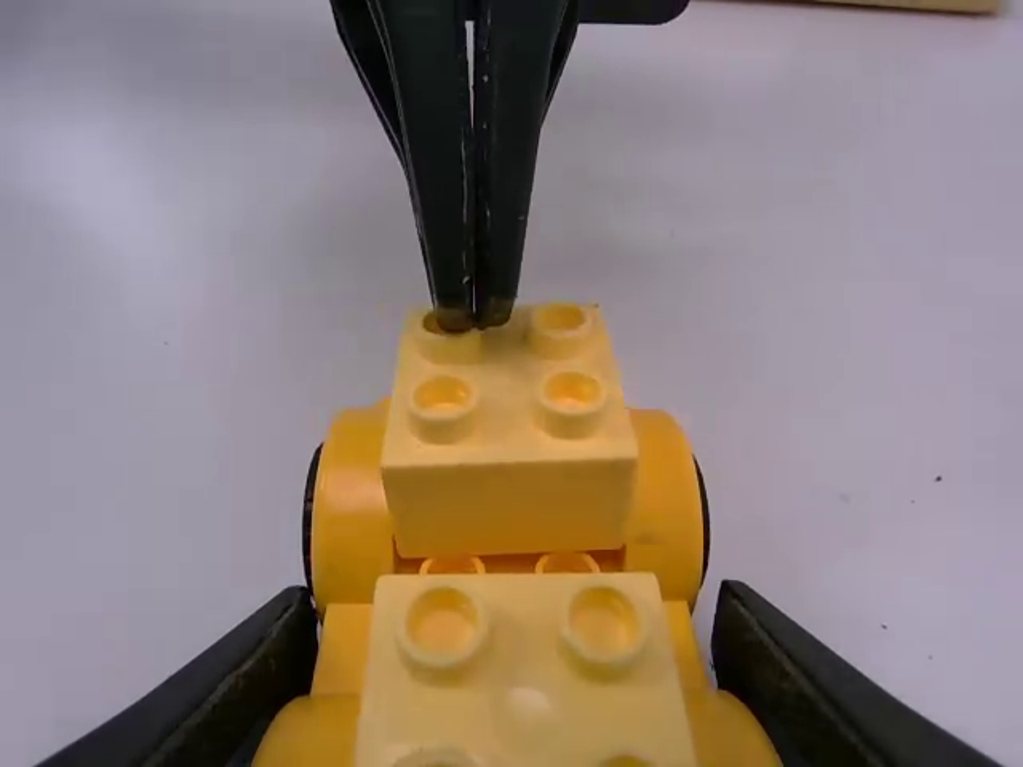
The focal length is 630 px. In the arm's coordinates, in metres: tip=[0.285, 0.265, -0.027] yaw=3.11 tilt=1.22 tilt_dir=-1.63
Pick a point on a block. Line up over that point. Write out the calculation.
Block: at (509, 488)
Going straight down, the gripper lands at: (517, 620)
Gap right in the picture ≈ -0.003 m
Gap up in the picture ≈ 0.005 m
Picture right, in the arm's axes = (cos(yaw), sin(yaw)) = (cos(3.11), sin(3.11)) = (-1.000, 0.032)
Picture up, in the arm's axes = (-sin(yaw), cos(yaw)) = (-0.032, -1.000)
Move = gap right · picture right + gap up · picture up = -0.003 · (-1.000, 0.032) + 0.005 · (-0.032, -1.000) = (0.003, -0.005) m
Target = tip + move = (0.285, 0.265) + (0.003, -0.005) = (0.288, 0.260) m
Distance to move = √(0.003² + (-0.005)²) = 0.006 m
Lined up already (within 0.02 m)? 0.006 < 0.02, so yes
